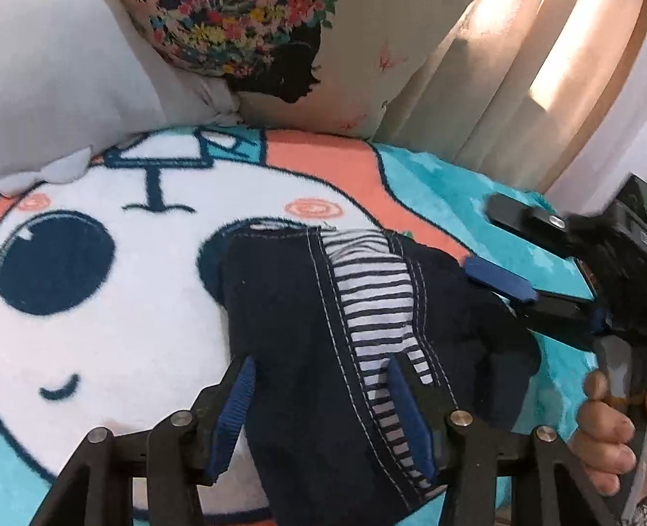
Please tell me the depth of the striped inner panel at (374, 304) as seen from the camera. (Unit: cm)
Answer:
13.3 centimetres
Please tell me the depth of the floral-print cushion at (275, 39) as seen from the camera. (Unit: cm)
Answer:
19.6 centimetres
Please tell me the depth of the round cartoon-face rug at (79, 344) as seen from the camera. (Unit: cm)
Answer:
11.4 centimetres
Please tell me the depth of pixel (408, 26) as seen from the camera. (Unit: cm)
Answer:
20.2 centimetres
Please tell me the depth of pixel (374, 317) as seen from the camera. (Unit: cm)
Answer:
13.1 centimetres
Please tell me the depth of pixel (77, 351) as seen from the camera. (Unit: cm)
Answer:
11.1 centimetres
